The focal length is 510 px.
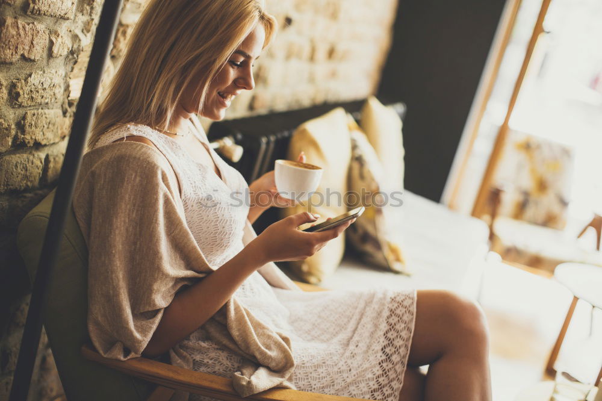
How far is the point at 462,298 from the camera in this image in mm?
1347

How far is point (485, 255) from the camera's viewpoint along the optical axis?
3289 mm

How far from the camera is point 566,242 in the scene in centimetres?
362

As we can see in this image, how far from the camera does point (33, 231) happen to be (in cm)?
101

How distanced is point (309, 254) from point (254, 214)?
0.49 m

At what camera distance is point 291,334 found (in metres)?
1.33

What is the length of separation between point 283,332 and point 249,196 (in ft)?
1.40

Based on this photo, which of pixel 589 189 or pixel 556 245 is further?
pixel 589 189

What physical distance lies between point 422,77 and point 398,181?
2.02 m

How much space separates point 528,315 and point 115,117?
3149 mm

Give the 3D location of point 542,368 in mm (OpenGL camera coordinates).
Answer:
(1317, -917, -2781)

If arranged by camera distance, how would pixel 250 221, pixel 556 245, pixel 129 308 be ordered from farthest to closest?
pixel 556 245 → pixel 250 221 → pixel 129 308

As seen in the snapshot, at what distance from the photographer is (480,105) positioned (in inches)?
175

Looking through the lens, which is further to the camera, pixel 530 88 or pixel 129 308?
pixel 530 88

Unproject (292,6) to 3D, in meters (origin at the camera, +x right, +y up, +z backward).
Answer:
(-0.04, 0.93, -2.44)

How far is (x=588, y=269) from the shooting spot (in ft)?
8.95

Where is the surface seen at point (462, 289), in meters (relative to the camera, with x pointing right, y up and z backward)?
(0.72, -0.40, -2.29)

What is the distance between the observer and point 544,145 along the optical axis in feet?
13.0

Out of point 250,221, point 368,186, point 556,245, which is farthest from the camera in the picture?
point 556,245

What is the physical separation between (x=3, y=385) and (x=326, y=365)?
85 cm

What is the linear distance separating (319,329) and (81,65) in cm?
90

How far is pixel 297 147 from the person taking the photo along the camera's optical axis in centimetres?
200
